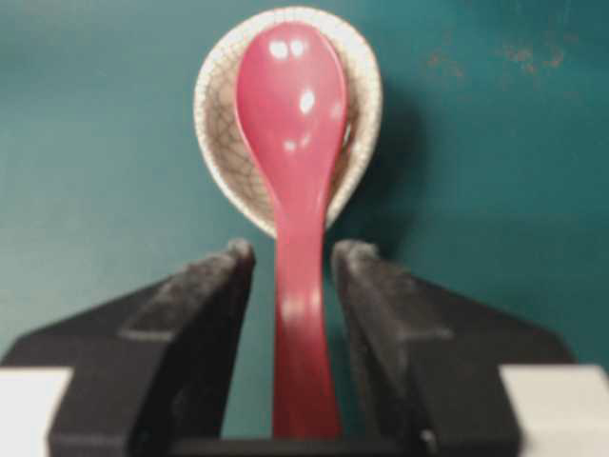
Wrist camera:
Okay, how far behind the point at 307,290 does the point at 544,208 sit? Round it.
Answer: 3 centimetres
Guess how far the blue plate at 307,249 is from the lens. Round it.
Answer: I can't spot any blue plate.
